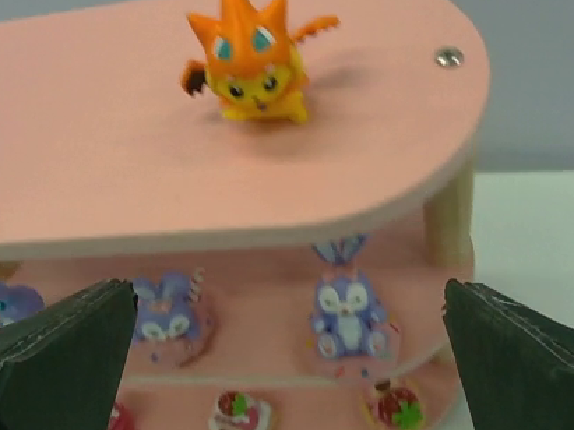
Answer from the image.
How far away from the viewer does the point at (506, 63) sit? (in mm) It's roughly 540 millimetres from the lens.
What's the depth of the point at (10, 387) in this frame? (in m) Maybe 0.083 metres.
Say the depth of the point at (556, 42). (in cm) Approximately 51.0 centimetres.
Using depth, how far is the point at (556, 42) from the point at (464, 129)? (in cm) Looks like 36.0 centimetres.
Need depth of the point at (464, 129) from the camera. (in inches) About 8.9 inches.
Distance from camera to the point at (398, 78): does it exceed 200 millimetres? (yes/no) yes
